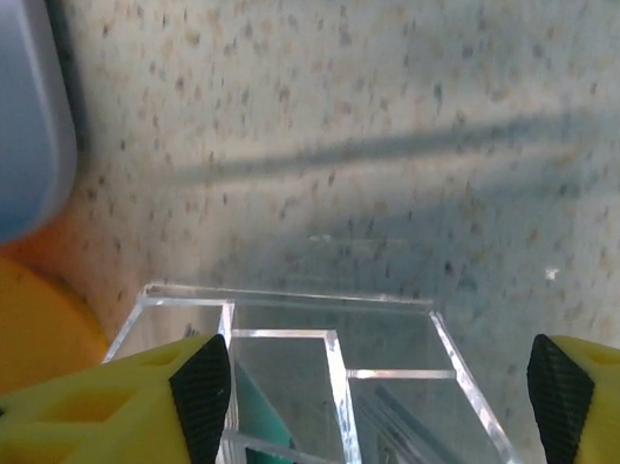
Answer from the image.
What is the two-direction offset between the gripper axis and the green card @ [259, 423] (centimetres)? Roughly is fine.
Left by 4 centimetres / down by 6 centimetres
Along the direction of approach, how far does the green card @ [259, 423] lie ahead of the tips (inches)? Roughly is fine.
1 inch
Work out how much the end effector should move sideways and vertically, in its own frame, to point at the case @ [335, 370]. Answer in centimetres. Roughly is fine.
Left by 1 centimetre / down by 4 centimetres
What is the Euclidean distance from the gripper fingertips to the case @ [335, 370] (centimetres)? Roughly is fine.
6 centimetres
